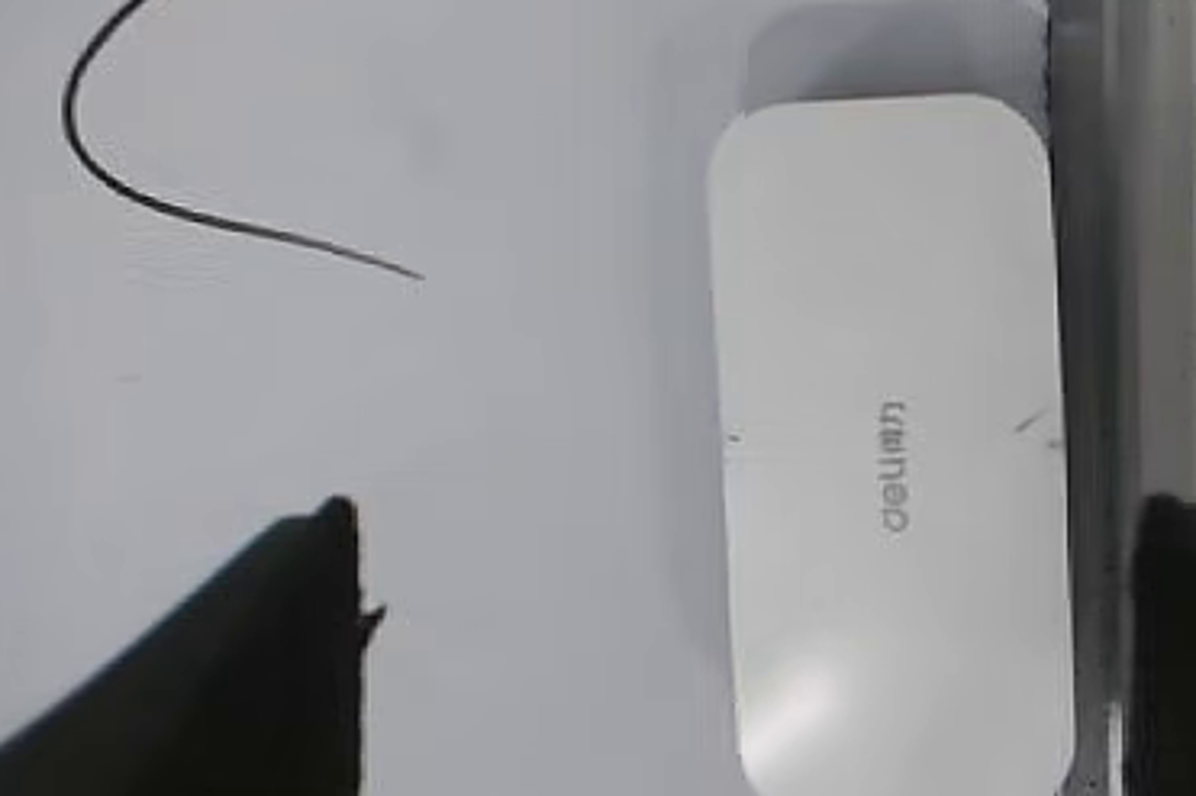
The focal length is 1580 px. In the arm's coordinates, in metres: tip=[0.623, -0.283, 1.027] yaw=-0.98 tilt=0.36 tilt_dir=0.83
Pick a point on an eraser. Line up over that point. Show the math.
Eraser: pixel (884, 456)
Where the gripper would land: (800, 351)
Gap right in the image ≈ 0.015 m
Gap up in the image ≈ -0.019 m
Image right, in the arm's axes = (cos(yaw), sin(yaw)) = (cos(-0.98), sin(-0.98)) = (0.557, -0.830)
Image up, in the arm's axes = (-sin(yaw), cos(yaw)) = (0.830, 0.557)
Move = gap right · image right + gap up · image up = 0.015 · (0.557, -0.830) + (-0.019) · (0.830, 0.557) = (-0.007, -0.023) m
New position = tip + move = (0.623, -0.283) + (-0.007, -0.023) = (0.616, -0.306) m
Distance to move = √((-0.007)² + (-0.023)²) = 0.024 m
Already lined up (within 0.02 m)? 0.024 ≥ 0.02, so no
